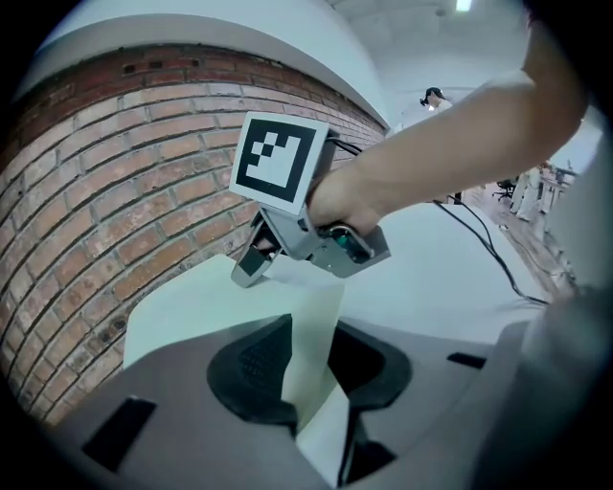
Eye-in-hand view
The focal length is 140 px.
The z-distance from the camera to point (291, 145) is 3 inches.
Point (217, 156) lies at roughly 13 inches from the camera.
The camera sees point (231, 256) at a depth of 16 inches.
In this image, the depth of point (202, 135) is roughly 11 inches.
